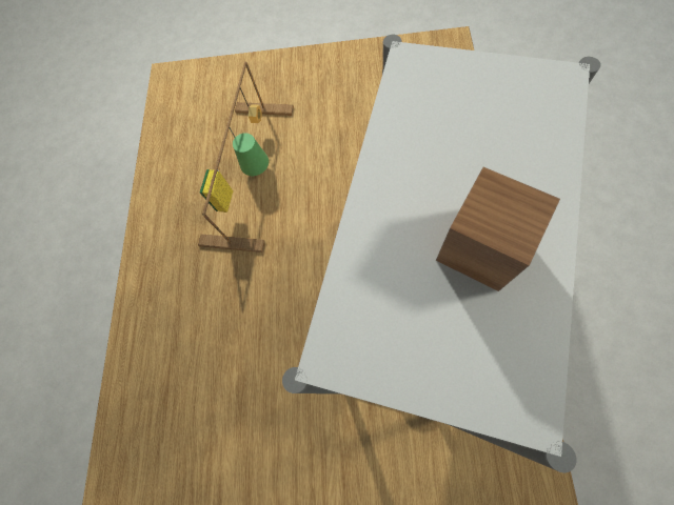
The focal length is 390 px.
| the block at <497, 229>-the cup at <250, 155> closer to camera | The block. |
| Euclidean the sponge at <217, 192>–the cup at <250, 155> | 4.9 inches. |
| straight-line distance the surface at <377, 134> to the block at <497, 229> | 6.1 inches. |
